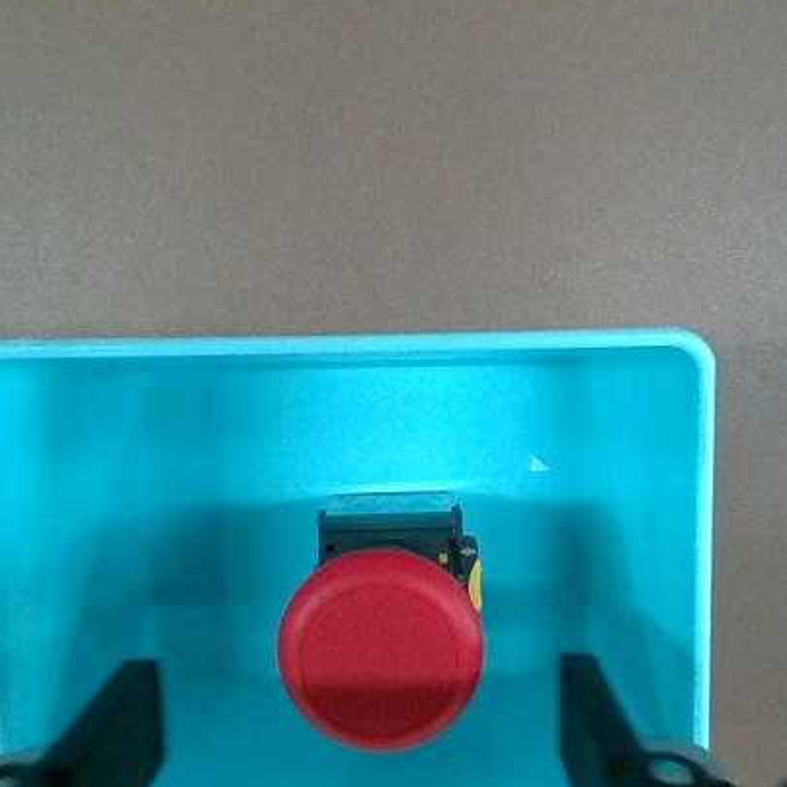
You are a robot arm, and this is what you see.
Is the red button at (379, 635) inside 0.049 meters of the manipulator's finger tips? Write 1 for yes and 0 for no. 1
